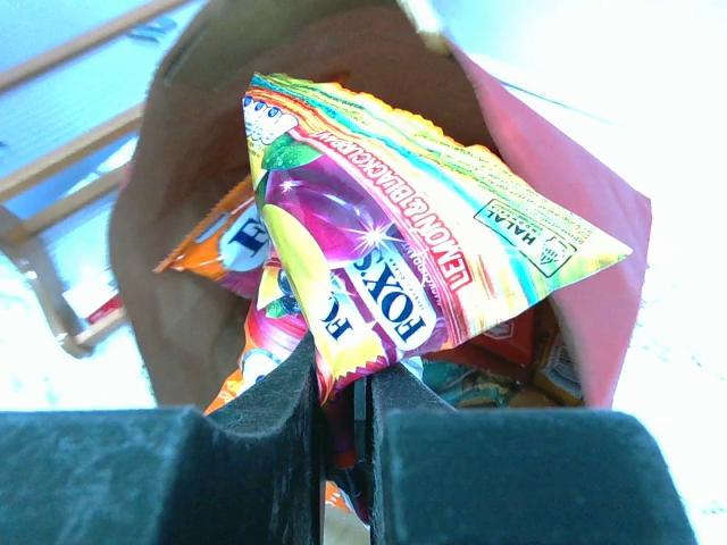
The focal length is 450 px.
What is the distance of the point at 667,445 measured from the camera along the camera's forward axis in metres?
0.336

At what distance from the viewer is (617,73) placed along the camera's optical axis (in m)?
0.476

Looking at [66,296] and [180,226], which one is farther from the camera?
[66,296]

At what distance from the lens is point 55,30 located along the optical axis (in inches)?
16.31

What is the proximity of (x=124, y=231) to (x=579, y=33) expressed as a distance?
492 mm

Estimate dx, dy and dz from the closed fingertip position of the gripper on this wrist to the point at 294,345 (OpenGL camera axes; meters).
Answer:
(-0.018, -0.007, -0.008)

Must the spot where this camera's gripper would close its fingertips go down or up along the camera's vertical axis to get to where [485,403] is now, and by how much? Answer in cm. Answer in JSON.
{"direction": "down", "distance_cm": 6.2}

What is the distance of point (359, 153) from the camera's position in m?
0.120

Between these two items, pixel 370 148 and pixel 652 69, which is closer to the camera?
pixel 370 148

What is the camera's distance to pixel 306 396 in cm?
8.5

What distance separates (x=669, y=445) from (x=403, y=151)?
0.348m

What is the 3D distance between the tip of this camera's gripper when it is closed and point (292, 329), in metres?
0.021

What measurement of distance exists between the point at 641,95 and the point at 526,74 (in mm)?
131

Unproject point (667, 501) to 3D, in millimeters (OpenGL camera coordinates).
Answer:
(21, -16, -31)

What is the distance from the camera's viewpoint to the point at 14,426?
1.30 inches

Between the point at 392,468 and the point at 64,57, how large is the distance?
0.500m

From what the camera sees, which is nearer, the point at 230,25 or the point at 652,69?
the point at 230,25

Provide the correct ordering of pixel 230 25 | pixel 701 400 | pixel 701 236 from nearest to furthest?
pixel 230 25, pixel 701 400, pixel 701 236

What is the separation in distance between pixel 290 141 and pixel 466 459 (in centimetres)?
11.3

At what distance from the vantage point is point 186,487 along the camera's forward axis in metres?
0.031

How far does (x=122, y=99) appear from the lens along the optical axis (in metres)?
0.366

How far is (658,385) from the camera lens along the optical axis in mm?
359

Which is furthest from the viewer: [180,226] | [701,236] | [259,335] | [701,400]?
[701,236]

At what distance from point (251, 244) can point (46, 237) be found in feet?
1.225

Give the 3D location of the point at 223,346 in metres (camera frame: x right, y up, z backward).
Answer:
(-0.099, -0.050, -0.311)

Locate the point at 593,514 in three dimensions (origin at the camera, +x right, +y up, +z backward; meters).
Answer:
(0.015, -0.016, -0.029)

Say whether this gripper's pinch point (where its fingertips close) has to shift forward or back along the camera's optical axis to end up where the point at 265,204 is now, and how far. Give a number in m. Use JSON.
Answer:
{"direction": "back", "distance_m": 0.023}
